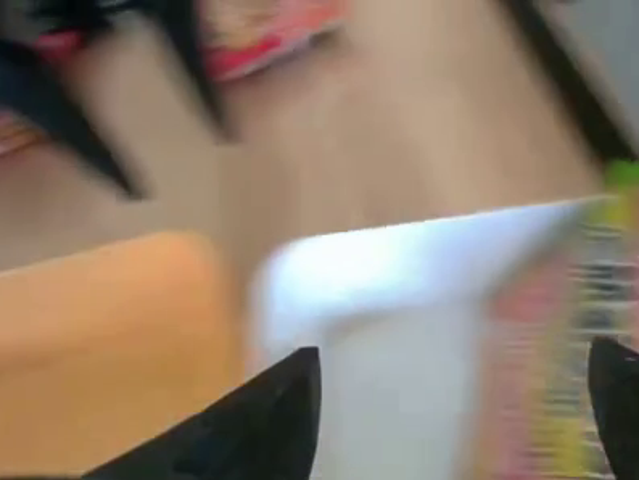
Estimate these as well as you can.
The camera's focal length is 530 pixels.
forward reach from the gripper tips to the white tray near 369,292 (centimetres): 17.5
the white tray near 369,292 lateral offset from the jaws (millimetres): left by 26
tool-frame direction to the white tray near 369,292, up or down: down
